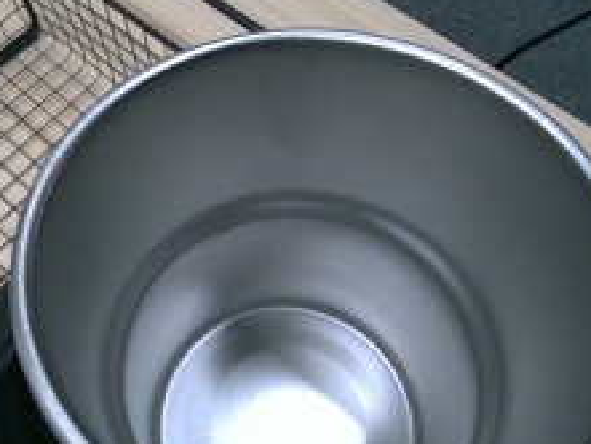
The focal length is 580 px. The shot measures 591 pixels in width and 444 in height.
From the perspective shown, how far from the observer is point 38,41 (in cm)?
34.0

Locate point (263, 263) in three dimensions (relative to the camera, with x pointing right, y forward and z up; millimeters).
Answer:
(-6, 104, -7)

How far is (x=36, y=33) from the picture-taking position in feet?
1.112

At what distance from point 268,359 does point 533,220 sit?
5.5cm

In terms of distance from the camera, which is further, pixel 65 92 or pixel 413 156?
pixel 65 92

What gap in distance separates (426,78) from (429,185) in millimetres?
17

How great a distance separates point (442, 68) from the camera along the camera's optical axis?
78 millimetres

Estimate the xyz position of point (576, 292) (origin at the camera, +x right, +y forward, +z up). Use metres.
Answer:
(0.034, 0.073, -0.009)

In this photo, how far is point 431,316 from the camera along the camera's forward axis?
9.9 centimetres

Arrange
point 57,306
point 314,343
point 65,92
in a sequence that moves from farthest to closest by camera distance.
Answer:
point 65,92
point 314,343
point 57,306

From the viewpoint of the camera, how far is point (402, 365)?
0.349 ft

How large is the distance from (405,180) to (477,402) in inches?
1.40

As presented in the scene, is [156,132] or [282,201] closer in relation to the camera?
[156,132]

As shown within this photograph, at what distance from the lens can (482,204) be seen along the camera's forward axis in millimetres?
86

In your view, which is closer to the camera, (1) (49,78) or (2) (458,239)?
(2) (458,239)

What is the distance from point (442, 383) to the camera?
0.098m

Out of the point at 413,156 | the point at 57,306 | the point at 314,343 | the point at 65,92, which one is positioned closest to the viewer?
the point at 57,306

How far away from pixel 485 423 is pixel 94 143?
67 mm

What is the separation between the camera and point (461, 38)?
4.124 ft

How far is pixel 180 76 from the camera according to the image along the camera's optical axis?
7.5cm

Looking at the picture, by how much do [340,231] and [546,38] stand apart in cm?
132.8

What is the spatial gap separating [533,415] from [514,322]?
0.014 metres

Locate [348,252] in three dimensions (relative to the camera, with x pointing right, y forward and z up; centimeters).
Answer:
(0.9, 10.2, -0.5)
